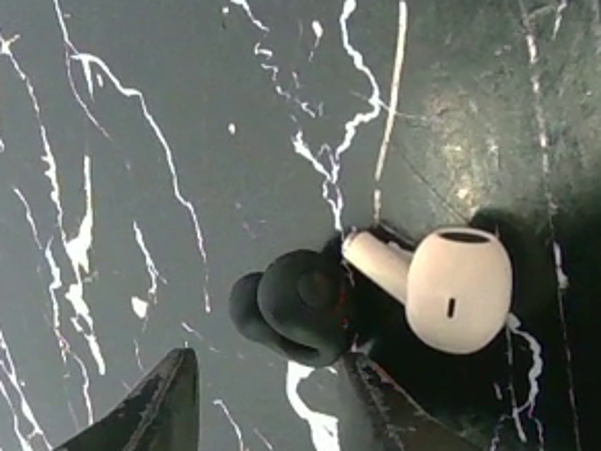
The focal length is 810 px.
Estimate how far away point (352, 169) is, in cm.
13.7
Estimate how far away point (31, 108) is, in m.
0.209
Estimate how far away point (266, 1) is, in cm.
13.9
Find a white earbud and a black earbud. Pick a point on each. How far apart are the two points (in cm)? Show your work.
White earbud: pixel (455, 283), depth ≈ 11.6 cm
Black earbud: pixel (287, 309), depth ≈ 13.9 cm
Offset in the image plane ≈ 2.4 cm
Depth offset = 13.9 - 11.6 = 2.3 cm
Total distance = √(offset in the image plane² + depth offset²) = √(2.4² + 2.3²) = 3.3 cm
